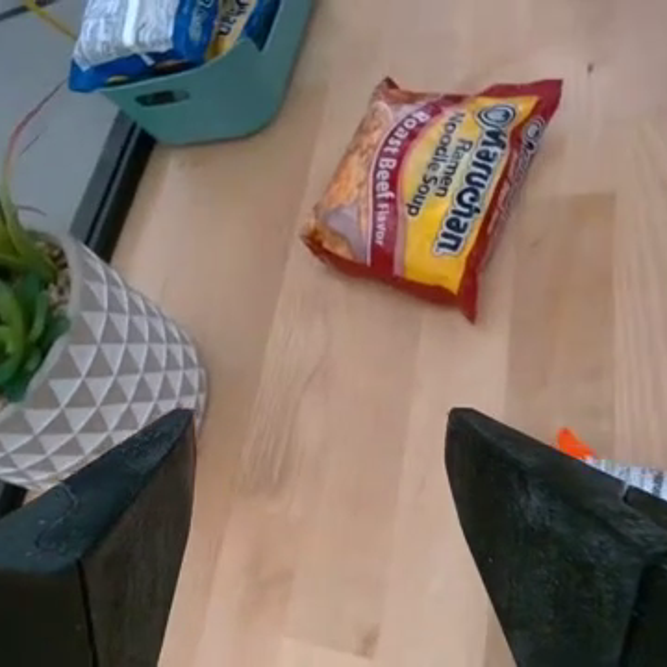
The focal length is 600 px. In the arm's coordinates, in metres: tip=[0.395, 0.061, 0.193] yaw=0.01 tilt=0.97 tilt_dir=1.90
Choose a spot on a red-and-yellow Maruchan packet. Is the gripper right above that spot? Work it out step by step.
Red-and-yellow Maruchan packet: at (408, 213)
Where the gripper would land: (487, 597)
Offset right in the image: about -0.001 m
Offset up in the image: about 0.183 m
Image right, in the arm's axes = (cos(yaw), sin(yaw)) = (cos(0.01), sin(0.01)) = (1.000, 0.010)
Image up, in the arm's axes = (-sin(yaw), cos(yaw)) = (-0.010, 1.000)
Move = offset right * image right + offset up * image up = -0.001 * (1.000, 0.010) + 0.183 * (-0.010, 1.000) = (-0.003, 0.183) m
Target = tip + move = (0.395, 0.061) + (-0.003, 0.183) = (0.392, 0.244) m
Distance to move = sqrt((-0.003)^2 + 0.183^2) = 0.183 m
Lined up (within 0.02 m)? 0.183 >= 0.02, so no
